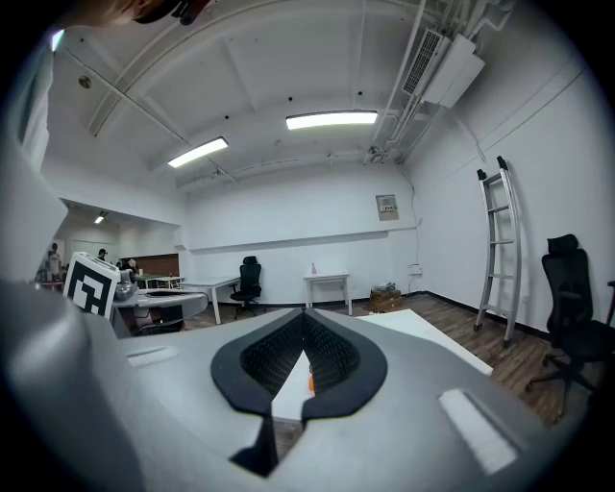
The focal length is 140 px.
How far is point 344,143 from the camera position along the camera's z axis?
7.708 feet

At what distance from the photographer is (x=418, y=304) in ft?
6.46

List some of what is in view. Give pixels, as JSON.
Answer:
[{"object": "box", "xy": [312, 381]}]

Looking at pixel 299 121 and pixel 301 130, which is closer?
pixel 299 121

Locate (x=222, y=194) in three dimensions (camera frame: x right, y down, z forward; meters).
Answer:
(-1.960, -1.053, 2.930)

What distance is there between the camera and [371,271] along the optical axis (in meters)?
2.59

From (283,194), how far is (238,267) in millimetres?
1792

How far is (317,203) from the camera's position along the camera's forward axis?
106.50 inches

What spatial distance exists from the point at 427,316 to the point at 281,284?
251.8cm

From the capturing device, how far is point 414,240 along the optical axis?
96.86 inches

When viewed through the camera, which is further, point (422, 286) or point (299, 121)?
point (422, 286)

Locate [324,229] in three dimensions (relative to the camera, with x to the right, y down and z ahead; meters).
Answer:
(0.294, -0.216, 2.667)

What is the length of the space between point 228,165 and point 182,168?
1105mm

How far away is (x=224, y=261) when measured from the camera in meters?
2.90

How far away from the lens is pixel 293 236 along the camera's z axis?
271.5cm

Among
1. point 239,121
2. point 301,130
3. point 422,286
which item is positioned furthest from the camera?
point 422,286

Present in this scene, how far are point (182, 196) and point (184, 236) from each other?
1.01 metres

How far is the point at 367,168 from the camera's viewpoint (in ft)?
8.69
